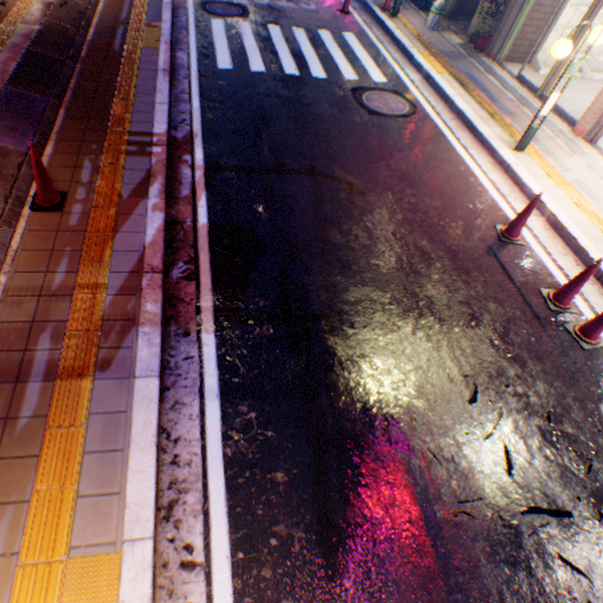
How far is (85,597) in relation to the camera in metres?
2.90

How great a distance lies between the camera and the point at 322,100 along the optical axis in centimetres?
907

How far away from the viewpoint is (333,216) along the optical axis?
6.56 m

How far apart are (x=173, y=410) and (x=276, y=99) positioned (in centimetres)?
708

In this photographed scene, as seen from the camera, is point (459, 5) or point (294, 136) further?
point (459, 5)

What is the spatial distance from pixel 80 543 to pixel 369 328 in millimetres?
3608

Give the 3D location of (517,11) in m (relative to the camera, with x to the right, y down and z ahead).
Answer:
(5.35, -7.32, 11.03)

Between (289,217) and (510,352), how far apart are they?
3.39m

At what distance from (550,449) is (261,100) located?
25.0 feet

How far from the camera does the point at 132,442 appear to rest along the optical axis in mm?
3612

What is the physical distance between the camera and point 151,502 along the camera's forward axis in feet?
11.0

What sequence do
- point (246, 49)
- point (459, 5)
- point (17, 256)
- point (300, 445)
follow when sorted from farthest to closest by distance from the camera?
point (459, 5), point (246, 49), point (17, 256), point (300, 445)

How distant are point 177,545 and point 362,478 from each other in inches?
68.0

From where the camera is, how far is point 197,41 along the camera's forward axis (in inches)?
391

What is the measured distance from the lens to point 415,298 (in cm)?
578

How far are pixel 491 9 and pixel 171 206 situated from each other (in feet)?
38.4

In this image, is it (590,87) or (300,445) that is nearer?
(300,445)

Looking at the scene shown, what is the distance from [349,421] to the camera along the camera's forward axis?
14.6 feet

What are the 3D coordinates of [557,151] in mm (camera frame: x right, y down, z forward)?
(5058, -3040, 9001)

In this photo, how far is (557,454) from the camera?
4.74 meters

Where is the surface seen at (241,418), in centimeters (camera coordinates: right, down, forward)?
(-61, 114, 420)

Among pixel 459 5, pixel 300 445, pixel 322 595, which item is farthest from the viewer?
pixel 459 5

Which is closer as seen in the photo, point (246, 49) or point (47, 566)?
point (47, 566)
